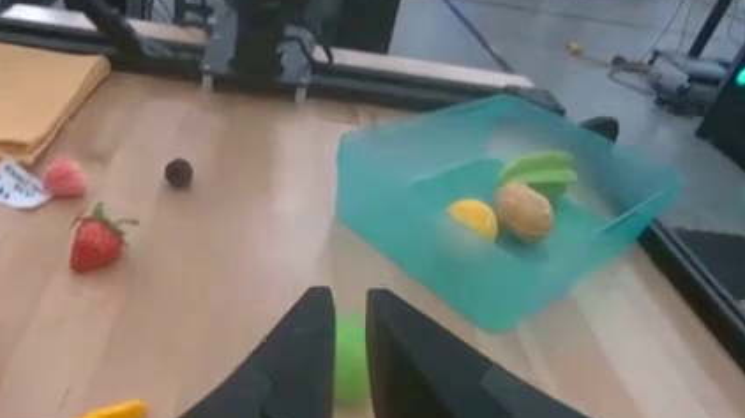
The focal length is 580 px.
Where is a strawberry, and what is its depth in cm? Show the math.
Position in the image: (101, 238)
Endpoints: (81, 273), (108, 219)
Span in the image = √((108 − 81)² + (273 − 219)²) = 60 px
Actual span ≈ 4.0 cm
Depth = focal length × actual span / span in the image = 580 × 4.0 / 60 = 38.7 cm
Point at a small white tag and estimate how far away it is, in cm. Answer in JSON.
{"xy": [9, 186], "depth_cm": 44.0}
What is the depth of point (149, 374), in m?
0.33
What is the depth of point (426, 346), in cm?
8.0
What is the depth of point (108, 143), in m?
0.53
